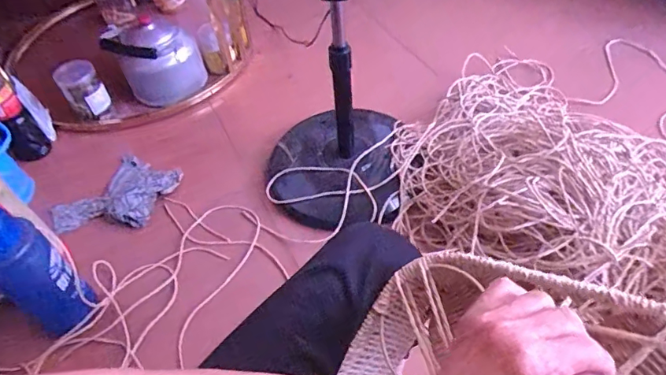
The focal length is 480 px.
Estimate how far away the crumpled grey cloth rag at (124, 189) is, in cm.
112.2
